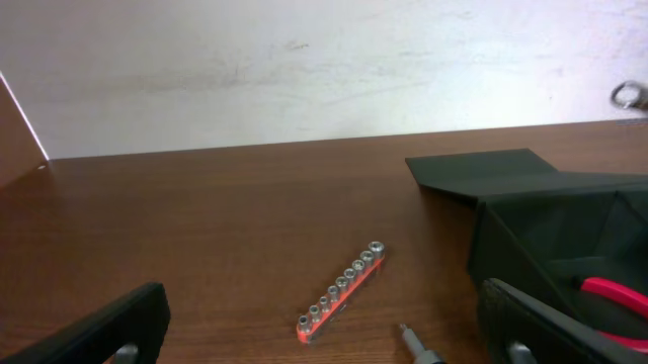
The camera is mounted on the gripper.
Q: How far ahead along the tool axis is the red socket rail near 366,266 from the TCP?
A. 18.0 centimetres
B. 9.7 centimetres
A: A. 18.0 centimetres
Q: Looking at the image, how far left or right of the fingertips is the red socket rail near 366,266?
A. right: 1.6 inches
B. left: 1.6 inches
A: A. right: 1.6 inches
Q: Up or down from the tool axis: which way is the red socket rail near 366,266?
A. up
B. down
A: B. down
